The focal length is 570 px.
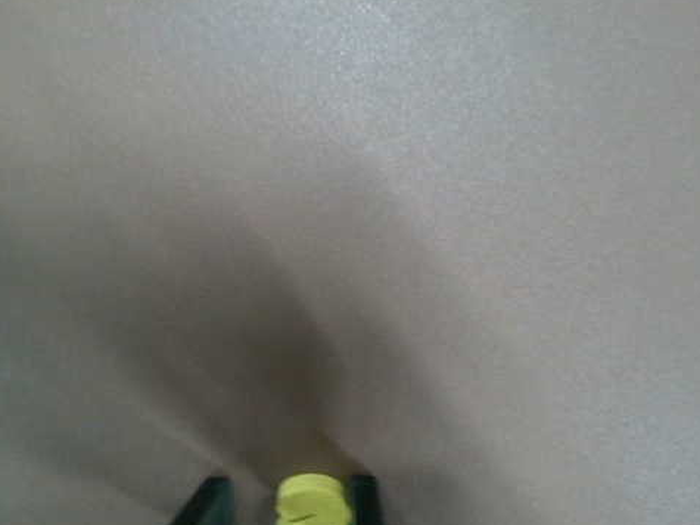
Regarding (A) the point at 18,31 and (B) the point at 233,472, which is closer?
(A) the point at 18,31

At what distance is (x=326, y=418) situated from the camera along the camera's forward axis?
0.146 meters

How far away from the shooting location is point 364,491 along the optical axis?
0.144 m

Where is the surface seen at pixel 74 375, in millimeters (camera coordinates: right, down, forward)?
(-69, 28, 138)

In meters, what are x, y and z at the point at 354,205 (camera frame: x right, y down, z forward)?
(0.001, -0.013, 0.137)

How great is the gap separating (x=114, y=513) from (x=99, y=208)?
3.19 inches

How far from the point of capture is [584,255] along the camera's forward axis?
0.471 feet

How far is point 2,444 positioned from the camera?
14.0 cm

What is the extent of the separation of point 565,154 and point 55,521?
161 mm

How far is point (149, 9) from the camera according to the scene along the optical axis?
0.125 meters

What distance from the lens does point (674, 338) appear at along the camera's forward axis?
14.9 cm

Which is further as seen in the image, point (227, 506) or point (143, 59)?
point (227, 506)

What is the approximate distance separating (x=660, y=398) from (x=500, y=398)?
0.142 ft

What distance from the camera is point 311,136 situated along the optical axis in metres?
0.133

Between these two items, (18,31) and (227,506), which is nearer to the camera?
(18,31)

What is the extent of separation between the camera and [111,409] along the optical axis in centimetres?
14.0

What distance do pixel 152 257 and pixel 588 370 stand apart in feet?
0.373

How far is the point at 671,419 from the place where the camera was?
154mm

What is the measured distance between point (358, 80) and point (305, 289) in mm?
50

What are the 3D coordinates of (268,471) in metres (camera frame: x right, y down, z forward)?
(-0.021, 0.055, 0.147)

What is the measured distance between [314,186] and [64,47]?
6.3 centimetres
